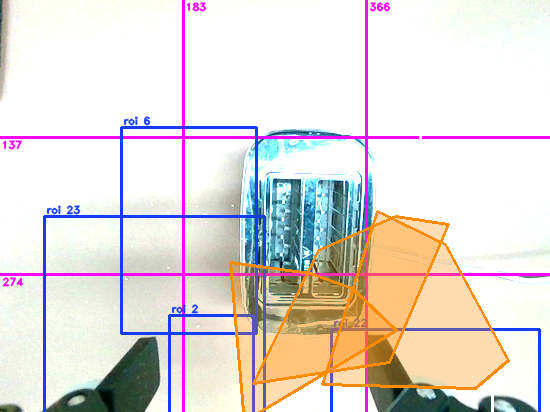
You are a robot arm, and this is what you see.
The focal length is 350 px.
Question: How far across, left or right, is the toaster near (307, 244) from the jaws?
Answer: right by 0.039 meters

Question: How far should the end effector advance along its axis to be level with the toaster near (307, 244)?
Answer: 0.260 meters

